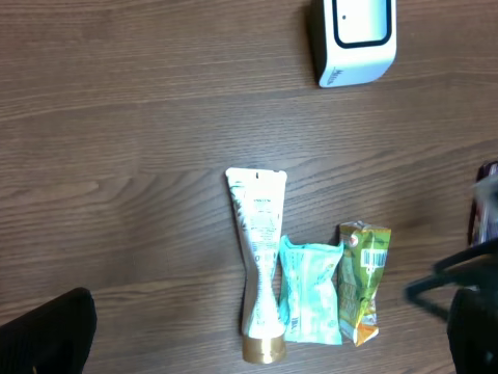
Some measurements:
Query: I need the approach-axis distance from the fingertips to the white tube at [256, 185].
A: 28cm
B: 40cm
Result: A
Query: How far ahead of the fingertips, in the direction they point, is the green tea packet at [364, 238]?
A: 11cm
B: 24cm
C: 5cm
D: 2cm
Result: B
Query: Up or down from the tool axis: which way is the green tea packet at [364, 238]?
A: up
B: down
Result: B
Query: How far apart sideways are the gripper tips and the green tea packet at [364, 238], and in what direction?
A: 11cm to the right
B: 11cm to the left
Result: A
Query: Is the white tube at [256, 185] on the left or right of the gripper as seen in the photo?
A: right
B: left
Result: B
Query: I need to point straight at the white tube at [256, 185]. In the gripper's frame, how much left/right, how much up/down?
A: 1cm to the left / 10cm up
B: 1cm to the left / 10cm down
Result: B
